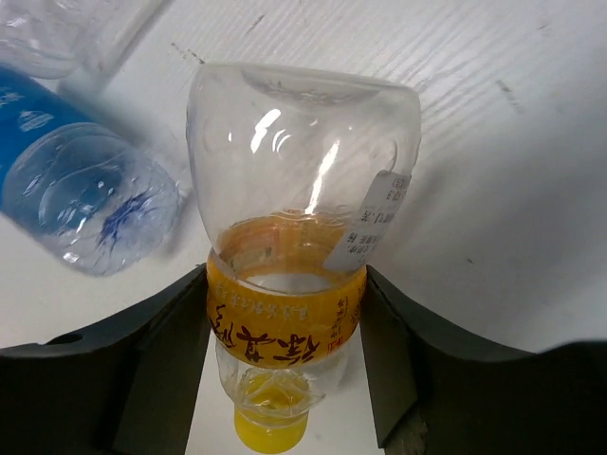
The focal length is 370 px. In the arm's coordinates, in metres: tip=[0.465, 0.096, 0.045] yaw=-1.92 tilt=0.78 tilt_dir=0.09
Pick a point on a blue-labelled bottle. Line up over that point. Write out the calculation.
Blue-labelled bottle: pixel (81, 194)
Going straight down, the gripper lands at: (288, 274)
Offset right in the picture ≈ -0.087 m
Offset up in the picture ≈ 0.030 m
Picture right, in the arm's axes = (cos(yaw), sin(yaw)) = (cos(-1.92), sin(-1.92)) = (-0.342, -0.940)
Picture up, in the arm's axes = (-sin(yaw), cos(yaw)) = (0.940, -0.342)
Move = offset right × picture right + offset up × picture up = -0.087 × (-0.342, -0.940) + 0.030 × (0.940, -0.342) = (0.058, 0.072) m
Target = tip + move = (0.465, 0.096) + (0.058, 0.072) = (0.523, 0.168) m
Distance to move = √(0.058² + 0.072²) = 0.092 m
Lined up before the move (within 0.02 m)? 0.092 ≥ 0.02, so no
